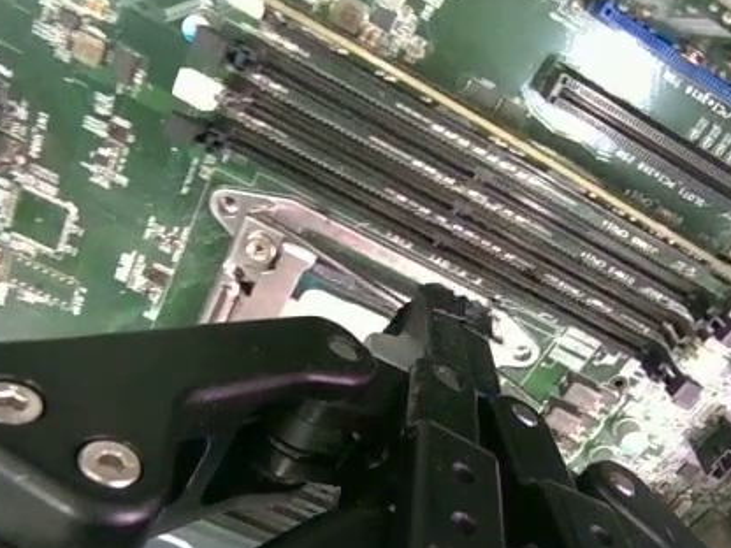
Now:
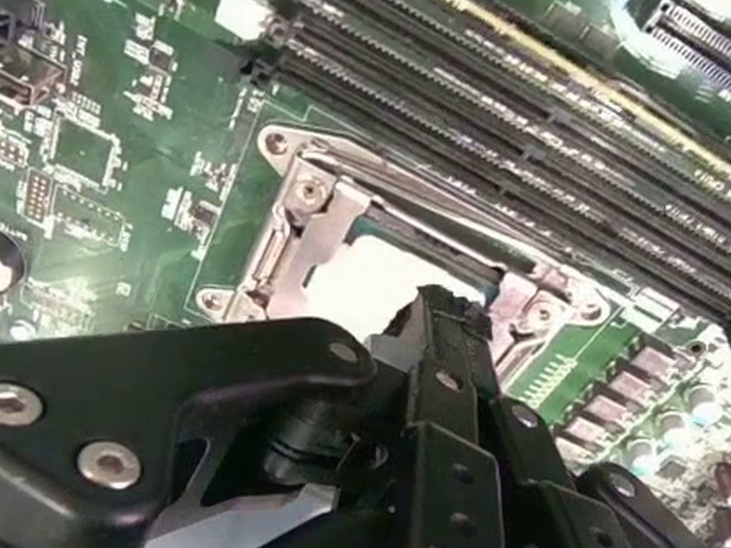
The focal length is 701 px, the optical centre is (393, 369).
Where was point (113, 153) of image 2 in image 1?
[69, 220]
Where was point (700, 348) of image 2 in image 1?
[622, 383]
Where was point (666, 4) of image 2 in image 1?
[565, 78]
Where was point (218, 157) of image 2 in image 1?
[171, 221]
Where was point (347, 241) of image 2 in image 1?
[294, 296]
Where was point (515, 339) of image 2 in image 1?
hidden
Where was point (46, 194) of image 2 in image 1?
[0, 261]
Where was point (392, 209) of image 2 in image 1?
[336, 264]
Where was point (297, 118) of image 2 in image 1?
[246, 183]
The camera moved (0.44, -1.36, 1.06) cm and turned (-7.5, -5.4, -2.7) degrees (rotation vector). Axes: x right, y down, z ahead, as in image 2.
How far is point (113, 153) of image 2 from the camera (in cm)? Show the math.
In image 1: (69, 220)
Lens distortion: small
Corrected for the turn = (69, 220) rotated by (7.5, 5.4, 2.7) degrees = (145, 115)
Shift in y = 115 - 153 = -38 px
Pixels from centre = 115 - 369 = -254 px
Depth = (focal length × move down - pixels from centre × move ahead) / shift = (701 × (-1.36) - (-254) × 1.06) / (-38) = (-953.36 - (-269.24)) / (-38) = -684.12 / (-38) = 18.0 cm
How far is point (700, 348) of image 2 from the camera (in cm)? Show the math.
In image 1: (622, 383)
Lens distortion: small
Corrected for the turn = (622, 383) rotated by (7.5, 5.4, 2.7) degrees = (700, 303)
Shift in y = 303 - 348 = -45 px
Pixels from centre = 303 - 369 = -66 px
Depth = (focal length × move down - pixels from centre × move ahead) / shift = (701 × (-1.36) - (-66) × 1.06) / (-45) = (-953.36 - (-69.96)) / (-45) = -883.4 / (-45) = 19.6 cm
